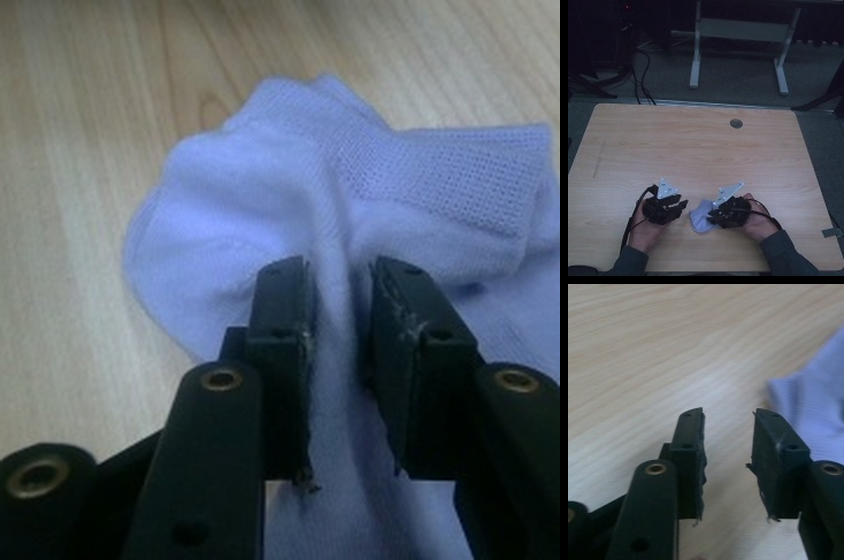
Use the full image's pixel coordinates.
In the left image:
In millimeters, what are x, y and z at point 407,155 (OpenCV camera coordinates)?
(25, -25, 100)

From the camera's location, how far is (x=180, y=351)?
0.106 metres

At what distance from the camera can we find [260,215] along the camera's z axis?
10.4 cm

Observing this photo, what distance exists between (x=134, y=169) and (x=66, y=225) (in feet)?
0.074

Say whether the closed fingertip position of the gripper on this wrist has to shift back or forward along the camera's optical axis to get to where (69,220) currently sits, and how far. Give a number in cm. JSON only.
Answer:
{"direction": "forward", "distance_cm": 1.8}

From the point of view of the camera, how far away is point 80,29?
0.151 m

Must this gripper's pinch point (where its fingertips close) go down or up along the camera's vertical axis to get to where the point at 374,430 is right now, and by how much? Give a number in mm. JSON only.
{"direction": "down", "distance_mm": 19}

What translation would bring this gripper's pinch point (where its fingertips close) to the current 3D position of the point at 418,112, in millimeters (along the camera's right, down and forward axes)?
(25, -52, 18)

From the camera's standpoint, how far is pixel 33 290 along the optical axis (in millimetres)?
125

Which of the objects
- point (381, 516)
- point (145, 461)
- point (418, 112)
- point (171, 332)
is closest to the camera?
point (145, 461)

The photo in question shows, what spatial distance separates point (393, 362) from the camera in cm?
8.2

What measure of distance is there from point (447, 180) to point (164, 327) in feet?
0.211

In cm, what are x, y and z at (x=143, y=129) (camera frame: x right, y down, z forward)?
(-3.7, -4.1, 13.7)

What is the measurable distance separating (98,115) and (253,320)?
0.303ft

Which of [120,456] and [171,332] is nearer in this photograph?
[120,456]

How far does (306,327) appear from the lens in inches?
3.10

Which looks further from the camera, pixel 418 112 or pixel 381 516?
pixel 418 112

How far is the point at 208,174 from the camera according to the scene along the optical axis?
0.104 m

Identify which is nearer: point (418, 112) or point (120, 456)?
point (120, 456)

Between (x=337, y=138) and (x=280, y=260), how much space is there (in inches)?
1.13

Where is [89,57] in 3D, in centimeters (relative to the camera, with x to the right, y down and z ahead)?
(-5.5, -6.5, 14.7)

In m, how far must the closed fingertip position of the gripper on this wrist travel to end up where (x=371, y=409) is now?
0.026

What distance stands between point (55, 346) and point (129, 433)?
28mm

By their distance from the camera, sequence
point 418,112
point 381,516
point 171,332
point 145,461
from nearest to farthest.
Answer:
1. point 145,461
2. point 381,516
3. point 171,332
4. point 418,112

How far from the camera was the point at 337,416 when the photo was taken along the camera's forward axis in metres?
0.089

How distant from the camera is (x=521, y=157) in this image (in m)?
0.094
